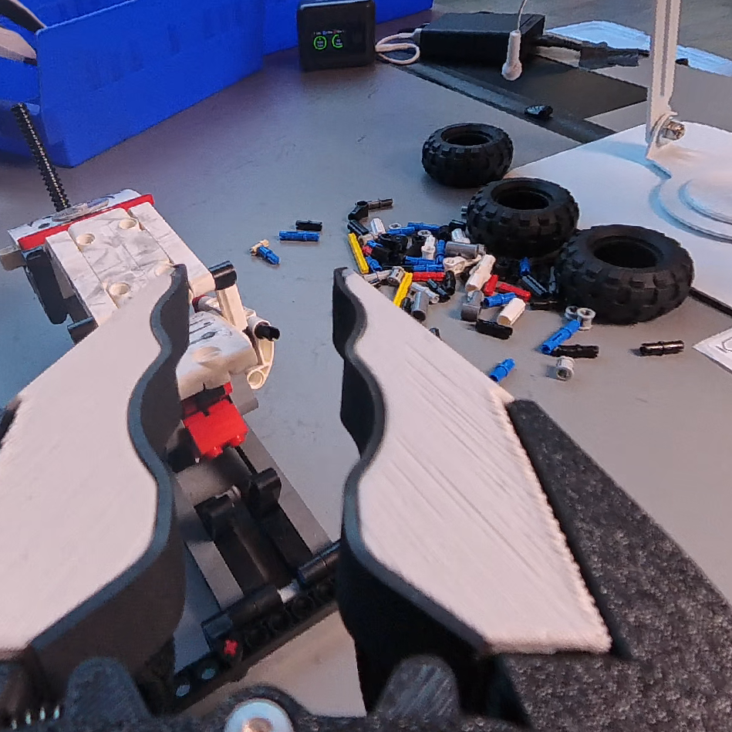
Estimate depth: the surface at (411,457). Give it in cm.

8.8cm

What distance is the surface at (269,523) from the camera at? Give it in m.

0.207m

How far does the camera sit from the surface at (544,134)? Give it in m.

0.470m

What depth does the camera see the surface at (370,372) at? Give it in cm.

10.3cm

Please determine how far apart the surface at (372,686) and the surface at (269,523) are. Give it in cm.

5.7cm

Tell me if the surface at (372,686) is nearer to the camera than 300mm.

yes

